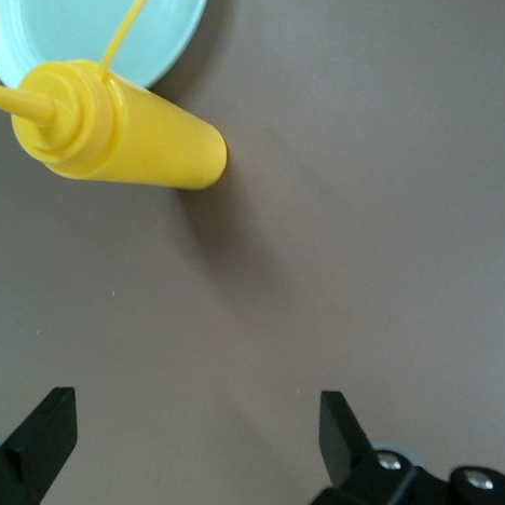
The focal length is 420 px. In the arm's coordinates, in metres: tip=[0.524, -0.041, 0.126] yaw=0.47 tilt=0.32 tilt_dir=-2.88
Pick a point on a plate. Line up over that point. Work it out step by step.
Plate: at (28, 27)
Spot straight below the gripper: (269, 325)
Offset right in the image ≈ -0.191 m
Offset up in the image ≈ 0.226 m
Image right, in the arm's axes = (cos(yaw), sin(yaw)) = (cos(0.47), sin(0.47)) = (0.892, 0.453)
Image up, in the arm's axes = (-sin(yaw), cos(yaw)) = (-0.453, 0.892)
Move = offset right × image right + offset up × image up = -0.191 × (0.892, 0.453) + 0.226 × (-0.453, 0.892) = (-0.273, 0.115) m
New position = tip + move = (0.524, -0.041) + (-0.273, 0.115) = (0.251, 0.074) m
Distance to move = √((-0.273)² + 0.115²) = 0.296 m
Lined up before moving (within 0.02 m)? 0.296 ≥ 0.02, so no
